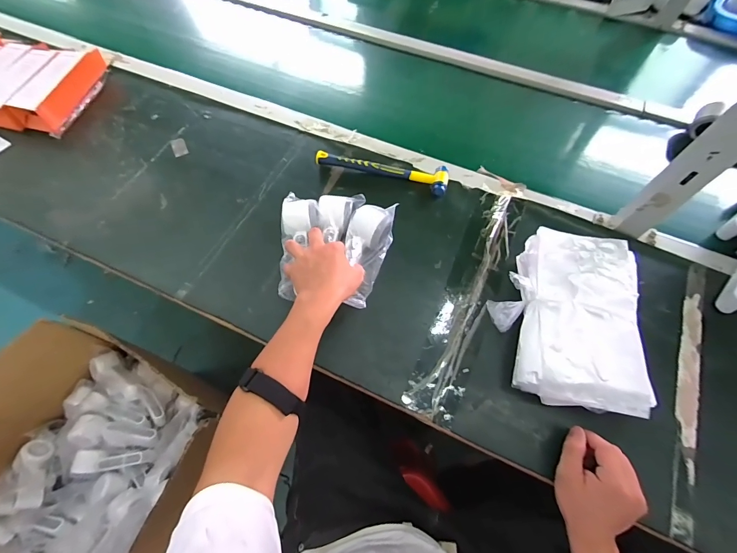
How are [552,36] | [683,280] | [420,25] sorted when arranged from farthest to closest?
[420,25], [552,36], [683,280]

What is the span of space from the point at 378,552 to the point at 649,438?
39.1 centimetres

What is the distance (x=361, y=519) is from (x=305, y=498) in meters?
0.10

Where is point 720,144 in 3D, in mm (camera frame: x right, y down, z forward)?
(419, -157, 408)

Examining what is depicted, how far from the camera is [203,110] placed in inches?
28.24

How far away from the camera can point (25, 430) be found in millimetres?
747

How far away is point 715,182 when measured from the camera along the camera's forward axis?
866mm

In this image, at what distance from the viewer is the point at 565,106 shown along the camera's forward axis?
76.7 centimetres

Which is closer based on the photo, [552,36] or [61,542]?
[61,542]

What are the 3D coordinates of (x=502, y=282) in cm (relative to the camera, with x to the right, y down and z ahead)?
(21.3, 1.0, 54.3)

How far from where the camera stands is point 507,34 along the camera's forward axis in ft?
4.22

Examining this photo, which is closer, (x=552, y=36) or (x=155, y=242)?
(x=155, y=242)

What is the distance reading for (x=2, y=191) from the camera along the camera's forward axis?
2.048ft

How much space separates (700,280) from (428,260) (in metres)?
0.43

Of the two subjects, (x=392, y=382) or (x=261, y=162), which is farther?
(x=261, y=162)

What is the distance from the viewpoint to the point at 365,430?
0.64 meters

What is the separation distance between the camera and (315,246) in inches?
19.06

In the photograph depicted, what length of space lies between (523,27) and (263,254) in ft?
4.19

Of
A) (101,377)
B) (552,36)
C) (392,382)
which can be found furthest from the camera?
(552,36)

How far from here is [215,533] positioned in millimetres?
265

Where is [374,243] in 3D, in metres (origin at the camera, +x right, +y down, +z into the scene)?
(0.010, -0.052, 0.537)

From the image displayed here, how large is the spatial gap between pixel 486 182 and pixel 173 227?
0.57 meters

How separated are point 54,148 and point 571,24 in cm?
134.8
